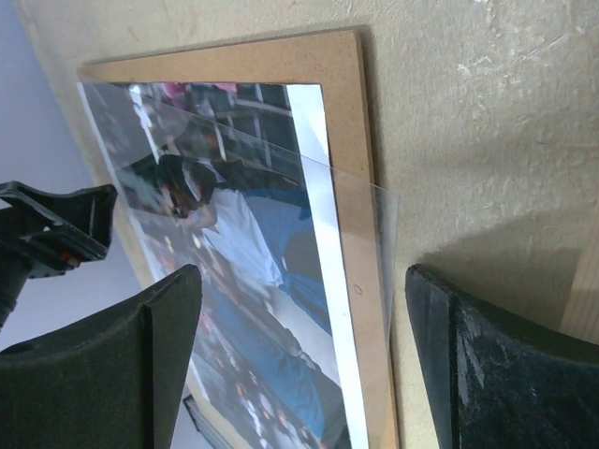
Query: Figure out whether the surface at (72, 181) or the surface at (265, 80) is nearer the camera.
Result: The surface at (265, 80)
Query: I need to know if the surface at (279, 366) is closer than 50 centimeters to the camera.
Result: Yes
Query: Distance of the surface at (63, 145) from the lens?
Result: 51.0 centimeters
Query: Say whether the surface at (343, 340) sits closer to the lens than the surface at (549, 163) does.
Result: No
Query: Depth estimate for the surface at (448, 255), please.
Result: 13.2 centimeters
